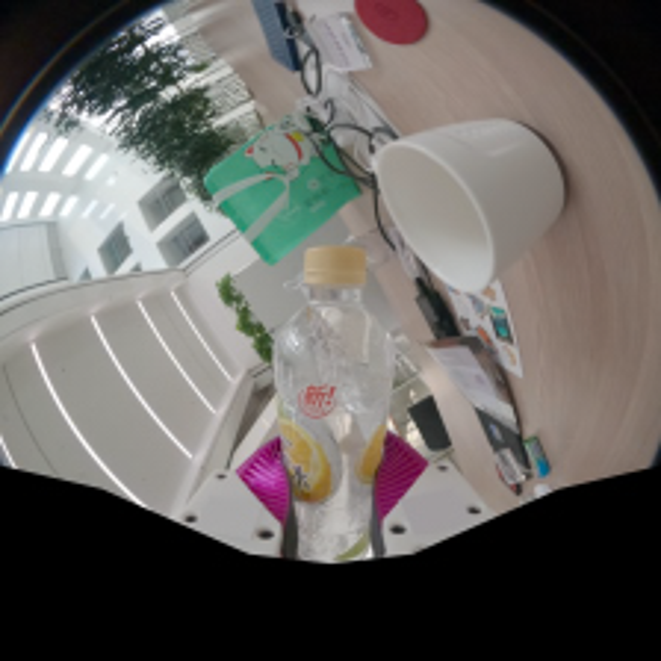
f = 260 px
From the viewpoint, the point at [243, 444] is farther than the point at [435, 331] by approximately 5.48 meters.
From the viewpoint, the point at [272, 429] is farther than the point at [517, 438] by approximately 5.77 meters.
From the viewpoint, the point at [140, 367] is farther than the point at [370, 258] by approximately 4.46 meters.
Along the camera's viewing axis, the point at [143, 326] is 5.57 meters out.
